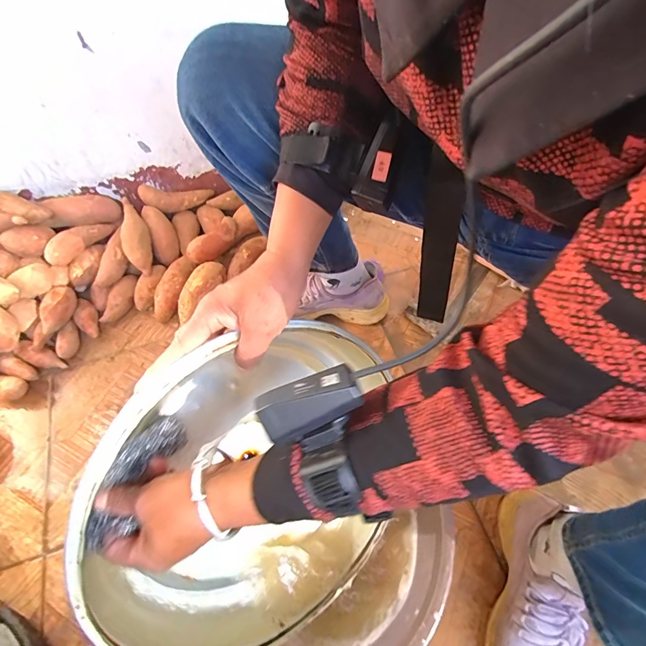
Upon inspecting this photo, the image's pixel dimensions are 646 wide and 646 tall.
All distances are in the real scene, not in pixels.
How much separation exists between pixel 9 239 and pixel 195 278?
0.330 metres

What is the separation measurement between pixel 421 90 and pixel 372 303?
47.7 centimetres

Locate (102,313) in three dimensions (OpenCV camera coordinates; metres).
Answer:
(-0.431, -0.020, 0.742)

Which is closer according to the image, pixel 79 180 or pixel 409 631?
pixel 409 631

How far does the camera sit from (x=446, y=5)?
16.1 cm

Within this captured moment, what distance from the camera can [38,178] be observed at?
69.8 centimetres

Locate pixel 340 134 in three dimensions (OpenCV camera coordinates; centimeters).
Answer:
(1.5, -15.8, 31.7)

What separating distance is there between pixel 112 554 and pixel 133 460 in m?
0.071

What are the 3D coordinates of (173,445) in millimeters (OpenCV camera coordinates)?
(-138, 114, 350)

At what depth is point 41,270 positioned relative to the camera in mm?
676

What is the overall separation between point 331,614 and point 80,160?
0.811 meters

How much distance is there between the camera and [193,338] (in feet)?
1.009

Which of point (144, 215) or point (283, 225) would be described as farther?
point (144, 215)

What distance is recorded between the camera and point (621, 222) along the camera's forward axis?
140mm

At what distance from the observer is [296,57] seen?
0.310 m

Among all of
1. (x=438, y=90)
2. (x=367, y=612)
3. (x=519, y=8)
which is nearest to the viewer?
(x=519, y=8)

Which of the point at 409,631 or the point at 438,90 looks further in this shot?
the point at 409,631

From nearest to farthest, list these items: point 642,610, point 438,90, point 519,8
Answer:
1. point 519,8
2. point 438,90
3. point 642,610

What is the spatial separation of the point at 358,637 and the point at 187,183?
82.6 cm

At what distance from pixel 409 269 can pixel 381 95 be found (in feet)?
1.676

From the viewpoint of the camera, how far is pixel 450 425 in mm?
217

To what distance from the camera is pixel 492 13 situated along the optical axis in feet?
0.486

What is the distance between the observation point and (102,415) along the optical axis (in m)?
0.649
